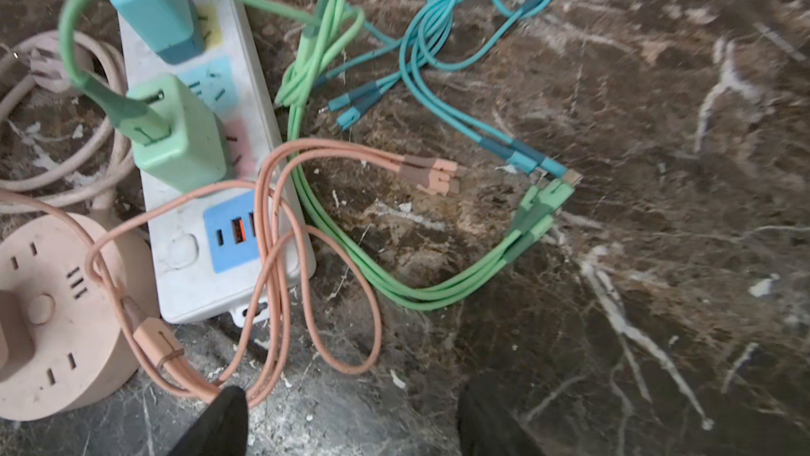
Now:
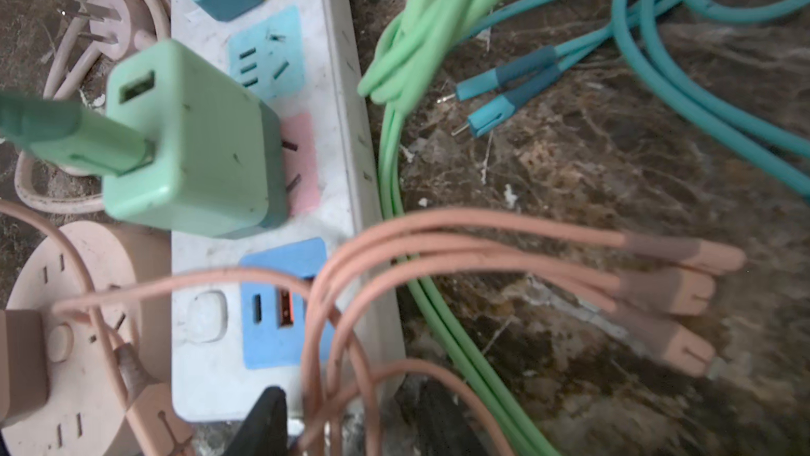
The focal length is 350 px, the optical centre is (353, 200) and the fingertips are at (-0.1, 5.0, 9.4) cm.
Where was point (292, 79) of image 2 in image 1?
[229, 99]
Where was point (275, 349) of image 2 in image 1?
[236, 256]
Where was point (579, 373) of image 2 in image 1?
[403, 243]
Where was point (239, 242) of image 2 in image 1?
[202, 201]
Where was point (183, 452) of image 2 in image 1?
[179, 357]
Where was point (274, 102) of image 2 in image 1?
[218, 113]
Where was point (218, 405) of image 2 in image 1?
[197, 301]
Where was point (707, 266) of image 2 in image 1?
[444, 175]
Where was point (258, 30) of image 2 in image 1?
[200, 70]
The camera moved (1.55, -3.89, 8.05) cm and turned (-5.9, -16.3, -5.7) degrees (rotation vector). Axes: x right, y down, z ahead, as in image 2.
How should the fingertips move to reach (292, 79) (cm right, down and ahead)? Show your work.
Match in image 1: (229, 99)
Lens distortion: small
Without the rotation = (229, 99) rotated by (5.9, 16.3, 5.7) degrees = (343, 58)
Disparity in x = 343 − 292 = 51 px
Pixels from centre = 343 − 353 = -10 px
Depth = (focal length × move right − pixels from centre × move ahead) / disparity = (350 × 1.55 − (-10) × 8.05) / 51 = (542.5 − (-80.5)) / 51 = 623 / 51 = 12.2 cm
Right of the camera ≈ -2.1 cm
Down from the camera ≈ -4.0 cm
From the fingertips = (right, down, depth) − fingertips = (-2.1, -4.0, 12.2) − (-0.1, 5.0, 9.4) = (-2.0, -9.0, 2.8) cm
Between the fingers? no
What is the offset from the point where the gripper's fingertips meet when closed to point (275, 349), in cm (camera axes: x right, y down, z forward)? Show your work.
Match in image 1: (236, 256)
Lens distortion: small
Without the rotation = (236, 256) rotated by (5.9, 16.3, 5.7) degrees = (337, 211)
Disparity in y = 211 − 349 = -138 px
Pixels from centre = 211 − 200 = 11 px
Depth = (focal length × move down − pixels from centre × move ahead) / disparity = (350 × (-3.89) − 11 × 8.05) / (-138) = (-1361.5 − 88.55) / (-138) = -1450.05 / (-138) = 10.5 cm
Right of the camera ≈ -2.3 cm
Down from the camera ≈ 4.2 cm
From the fingertips = (right, down, depth) − fingertips = (-2.3, 4.2, 10.5) − (-0.1, 5.0, 9.4) = (-2.2, -0.8, 1.1) cm
Between the fingers? maybe
